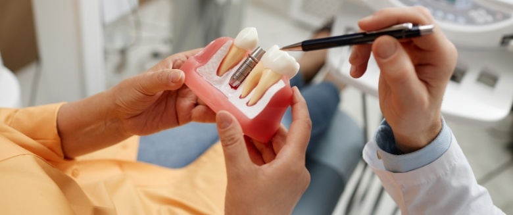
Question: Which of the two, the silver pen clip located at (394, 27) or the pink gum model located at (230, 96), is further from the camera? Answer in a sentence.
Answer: For the silver pen clip located at (394, 27) versus the pink gum model located at (230, 96), the deeper object is the pink gum model.

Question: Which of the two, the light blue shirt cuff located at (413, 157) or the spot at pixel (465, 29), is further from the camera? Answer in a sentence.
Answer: For the light blue shirt cuff located at (413, 157) versus the spot at pixel (465, 29), the deeper object is the spot at pixel (465, 29).

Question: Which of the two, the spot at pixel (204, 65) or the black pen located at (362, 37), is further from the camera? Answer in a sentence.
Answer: For the spot at pixel (204, 65) versus the black pen located at (362, 37), the deeper object is the spot at pixel (204, 65).

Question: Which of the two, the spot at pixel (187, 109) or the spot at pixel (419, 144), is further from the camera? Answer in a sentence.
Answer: For the spot at pixel (187, 109) versus the spot at pixel (419, 144), the deeper object is the spot at pixel (187, 109).

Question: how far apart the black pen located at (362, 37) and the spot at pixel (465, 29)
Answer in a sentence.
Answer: The straight-line distance between the black pen located at (362, 37) and the spot at pixel (465, 29) is 39.7 centimeters.

